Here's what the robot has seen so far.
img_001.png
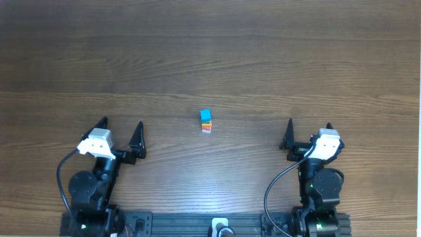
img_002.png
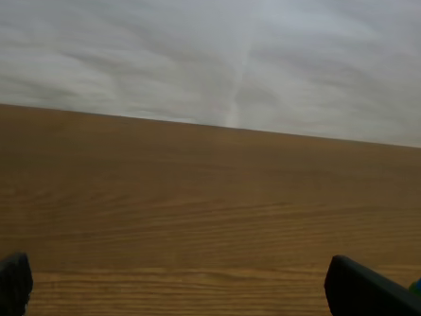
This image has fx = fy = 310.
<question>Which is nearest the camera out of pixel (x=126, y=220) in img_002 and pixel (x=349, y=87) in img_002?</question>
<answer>pixel (x=126, y=220) in img_002</answer>
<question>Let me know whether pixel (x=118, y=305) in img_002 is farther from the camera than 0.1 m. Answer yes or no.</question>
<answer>yes</answer>
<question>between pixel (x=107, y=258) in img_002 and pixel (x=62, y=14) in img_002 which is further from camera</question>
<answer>pixel (x=62, y=14) in img_002</answer>
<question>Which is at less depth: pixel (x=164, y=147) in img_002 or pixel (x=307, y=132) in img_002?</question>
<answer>pixel (x=164, y=147) in img_002</answer>
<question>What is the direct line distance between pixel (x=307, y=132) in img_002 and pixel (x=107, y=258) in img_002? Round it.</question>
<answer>0.58 m</answer>
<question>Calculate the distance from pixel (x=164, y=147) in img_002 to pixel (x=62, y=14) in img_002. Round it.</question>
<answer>0.28 m</answer>
